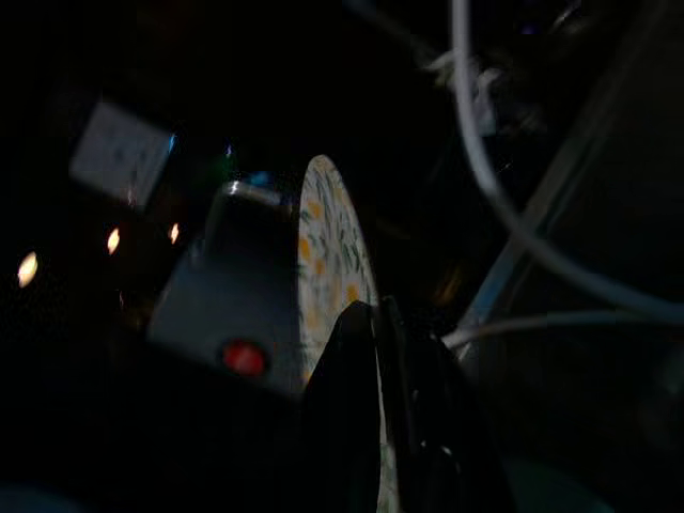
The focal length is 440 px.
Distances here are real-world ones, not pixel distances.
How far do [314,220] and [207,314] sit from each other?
203 millimetres

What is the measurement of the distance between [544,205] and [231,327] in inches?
12.07

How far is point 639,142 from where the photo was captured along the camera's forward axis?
39.6 cm

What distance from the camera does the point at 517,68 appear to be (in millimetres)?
387

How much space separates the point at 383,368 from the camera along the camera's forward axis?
3.42 inches

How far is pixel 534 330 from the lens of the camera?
1.248ft

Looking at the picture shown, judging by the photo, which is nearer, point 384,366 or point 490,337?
point 384,366

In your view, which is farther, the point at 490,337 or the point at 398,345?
the point at 490,337

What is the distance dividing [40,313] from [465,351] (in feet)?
1.476

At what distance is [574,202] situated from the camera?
15.76 inches

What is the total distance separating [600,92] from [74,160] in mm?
528

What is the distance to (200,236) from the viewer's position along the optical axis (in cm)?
36.0

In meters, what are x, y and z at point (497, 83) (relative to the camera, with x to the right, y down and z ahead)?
(0.143, -0.154, 0.398)

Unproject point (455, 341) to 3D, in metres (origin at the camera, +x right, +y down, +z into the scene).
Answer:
(0.107, 0.086, 0.409)

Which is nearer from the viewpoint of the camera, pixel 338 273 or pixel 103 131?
pixel 338 273

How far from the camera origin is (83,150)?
0.449 metres

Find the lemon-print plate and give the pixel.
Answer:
(335, 251)

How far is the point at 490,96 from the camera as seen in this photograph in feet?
1.348
